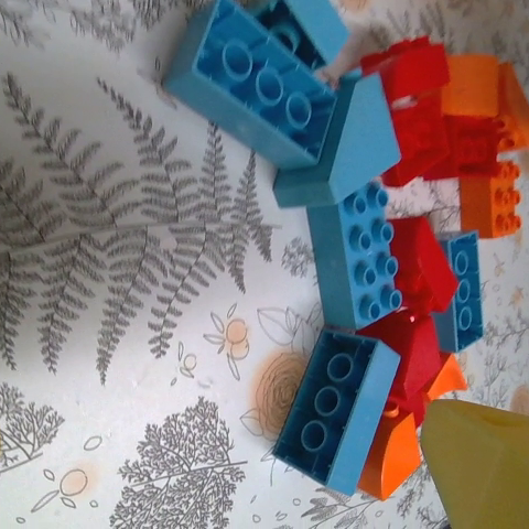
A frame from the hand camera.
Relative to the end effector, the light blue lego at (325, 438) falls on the right.
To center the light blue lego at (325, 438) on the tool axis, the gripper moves 5.0 centimeters right and 7.2 centimeters down.
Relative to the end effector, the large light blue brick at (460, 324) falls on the right.
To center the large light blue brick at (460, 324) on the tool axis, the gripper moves 14.2 centimeters right and 6.1 centimeters down.
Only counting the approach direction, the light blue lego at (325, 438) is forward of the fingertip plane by 6.1 centimeters.
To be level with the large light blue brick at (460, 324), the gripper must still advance 13.0 centimeters.
